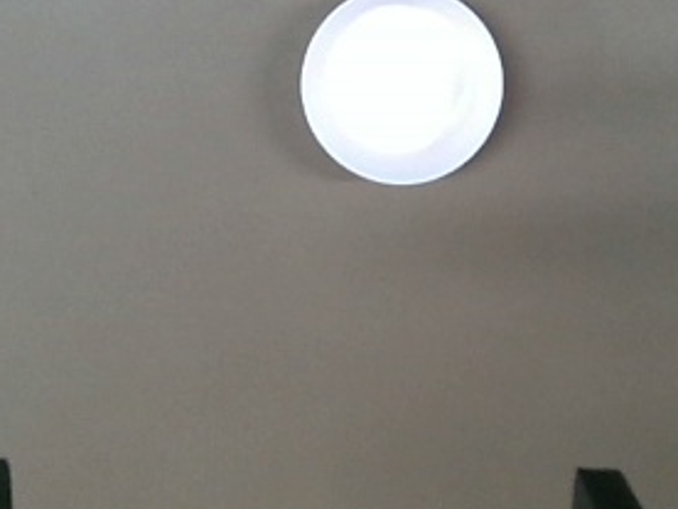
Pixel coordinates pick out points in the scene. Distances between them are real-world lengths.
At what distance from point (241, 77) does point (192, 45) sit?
0.037 metres

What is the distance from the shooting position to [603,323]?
63.4 centimetres

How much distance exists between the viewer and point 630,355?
0.640m

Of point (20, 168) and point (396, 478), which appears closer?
point (20, 168)

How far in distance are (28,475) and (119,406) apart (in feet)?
0.273

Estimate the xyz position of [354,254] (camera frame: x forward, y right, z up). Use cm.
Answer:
(62.6, 1.1, 0.1)

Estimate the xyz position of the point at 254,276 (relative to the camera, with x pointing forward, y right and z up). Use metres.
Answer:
(0.632, -0.055, -0.013)

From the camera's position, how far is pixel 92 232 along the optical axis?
2.055 ft

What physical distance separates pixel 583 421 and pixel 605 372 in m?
0.038

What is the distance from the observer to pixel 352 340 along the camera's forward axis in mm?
642

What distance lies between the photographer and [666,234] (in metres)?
0.617

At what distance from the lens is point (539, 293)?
630mm

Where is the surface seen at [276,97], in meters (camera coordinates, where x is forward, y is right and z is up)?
(0.599, -0.040, 0.100)

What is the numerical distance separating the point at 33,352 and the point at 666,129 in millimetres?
442

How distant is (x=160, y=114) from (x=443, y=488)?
12.47 inches

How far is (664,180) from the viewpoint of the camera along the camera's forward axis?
0.607m

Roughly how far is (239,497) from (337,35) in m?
0.323

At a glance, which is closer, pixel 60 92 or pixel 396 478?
pixel 60 92

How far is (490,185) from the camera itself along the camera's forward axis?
611 mm

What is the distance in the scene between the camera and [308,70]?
58.4cm
